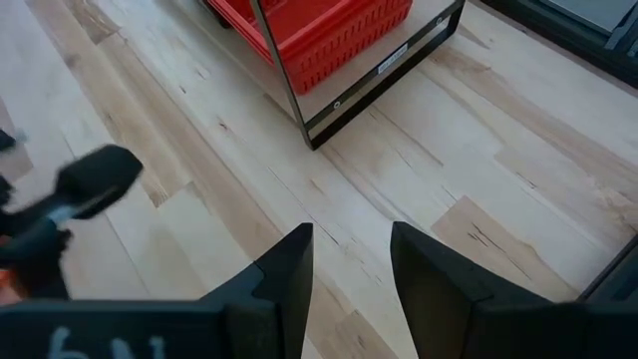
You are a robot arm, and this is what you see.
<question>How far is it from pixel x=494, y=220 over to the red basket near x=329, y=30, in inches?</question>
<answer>8.0 in.</answer>
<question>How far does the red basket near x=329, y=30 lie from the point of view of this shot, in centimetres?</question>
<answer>24.6 cm.</answer>
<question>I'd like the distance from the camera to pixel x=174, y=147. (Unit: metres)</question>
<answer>0.347 m.</answer>
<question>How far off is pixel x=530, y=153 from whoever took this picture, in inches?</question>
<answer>11.3 in.</answer>
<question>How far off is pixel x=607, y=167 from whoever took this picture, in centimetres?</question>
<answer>27.4 cm.</answer>
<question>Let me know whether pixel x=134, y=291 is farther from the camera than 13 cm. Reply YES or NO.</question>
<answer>YES.</answer>
